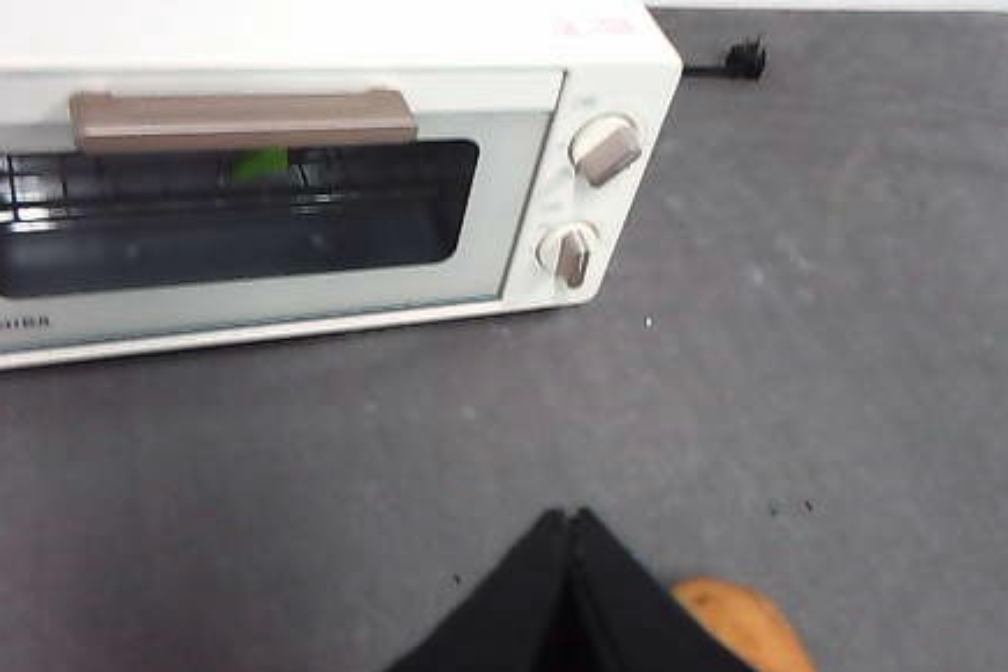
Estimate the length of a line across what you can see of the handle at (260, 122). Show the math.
Actual size ~ 13.1 cm
Edges: (73, 124), (413, 121)
Size in pixels = sqrt((413 - 73)**2 + (124 - 121)**2) = 340 px
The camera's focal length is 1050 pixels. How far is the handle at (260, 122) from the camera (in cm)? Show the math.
Distance from the camera = focal length * actual size / size in pixels = 1050 * 13.1 / 340 = 40.5 cm
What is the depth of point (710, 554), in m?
0.571
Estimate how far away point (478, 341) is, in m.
0.633
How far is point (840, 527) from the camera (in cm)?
60.6
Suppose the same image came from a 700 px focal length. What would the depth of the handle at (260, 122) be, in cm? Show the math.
Distance from the camera = focal length * actual size / size in pixels = 700 * 13.1 / 340 = 27.0 cm
